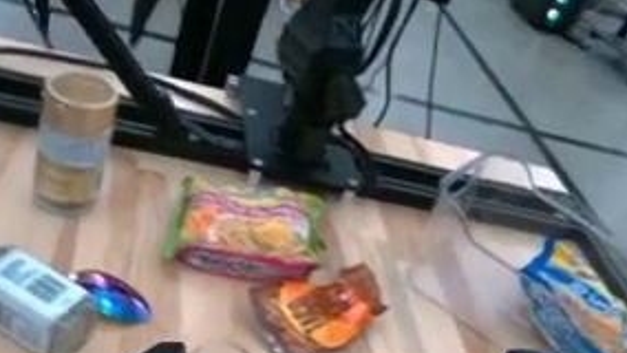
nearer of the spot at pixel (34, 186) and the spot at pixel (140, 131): the spot at pixel (34, 186)
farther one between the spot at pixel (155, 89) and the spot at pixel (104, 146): the spot at pixel (155, 89)
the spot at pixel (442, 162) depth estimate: 0.943 metres
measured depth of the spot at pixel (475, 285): 0.688 metres
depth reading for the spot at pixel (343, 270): 0.634 metres
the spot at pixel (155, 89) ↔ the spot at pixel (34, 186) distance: 0.167 metres
